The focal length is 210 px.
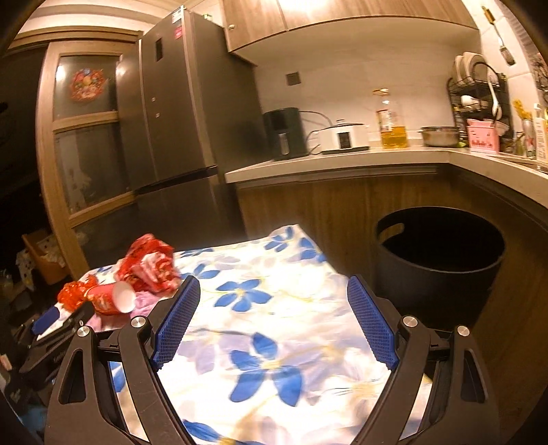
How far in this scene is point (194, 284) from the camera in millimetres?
107

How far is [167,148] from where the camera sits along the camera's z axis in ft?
3.005

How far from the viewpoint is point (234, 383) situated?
0.576 ft

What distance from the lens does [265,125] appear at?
1.161 m

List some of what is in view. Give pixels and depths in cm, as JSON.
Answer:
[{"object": "black trash bin", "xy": [442, 274], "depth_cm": 16.2}]

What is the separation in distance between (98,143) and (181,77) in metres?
0.795

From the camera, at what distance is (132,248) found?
35.0cm

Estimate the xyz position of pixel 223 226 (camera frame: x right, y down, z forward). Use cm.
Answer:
(-22.8, 1.2, 96.6)

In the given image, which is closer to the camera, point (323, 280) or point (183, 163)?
point (323, 280)

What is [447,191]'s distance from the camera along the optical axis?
2.068 ft

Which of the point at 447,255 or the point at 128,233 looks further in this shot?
the point at 128,233

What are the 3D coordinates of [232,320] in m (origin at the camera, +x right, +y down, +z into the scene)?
(-0.054, 0.131, 0.265)

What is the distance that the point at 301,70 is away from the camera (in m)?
1.144

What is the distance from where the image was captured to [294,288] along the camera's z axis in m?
0.332

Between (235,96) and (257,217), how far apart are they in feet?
2.355

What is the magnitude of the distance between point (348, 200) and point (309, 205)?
0.172m

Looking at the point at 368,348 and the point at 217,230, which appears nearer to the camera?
the point at 368,348

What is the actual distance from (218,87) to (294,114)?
18.47 inches
